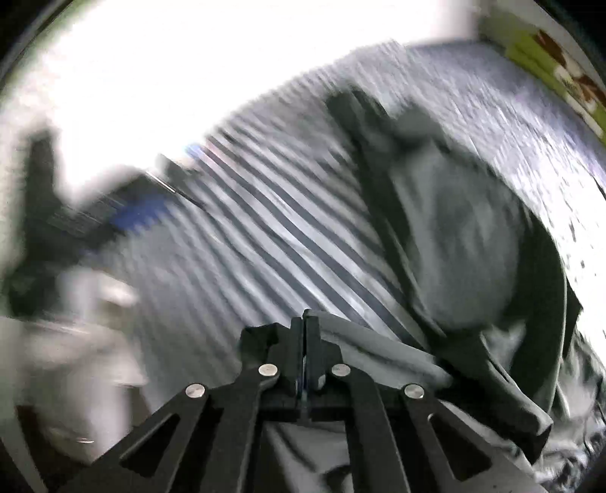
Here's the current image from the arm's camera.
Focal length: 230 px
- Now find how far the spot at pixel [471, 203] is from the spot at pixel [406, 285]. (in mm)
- 144mm
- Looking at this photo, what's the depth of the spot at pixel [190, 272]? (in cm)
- 27.6cm
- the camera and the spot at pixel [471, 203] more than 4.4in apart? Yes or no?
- yes
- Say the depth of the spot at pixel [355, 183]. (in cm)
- 27.0cm
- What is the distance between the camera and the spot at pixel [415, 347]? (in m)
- 0.193m
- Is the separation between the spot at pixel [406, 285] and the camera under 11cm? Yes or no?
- no
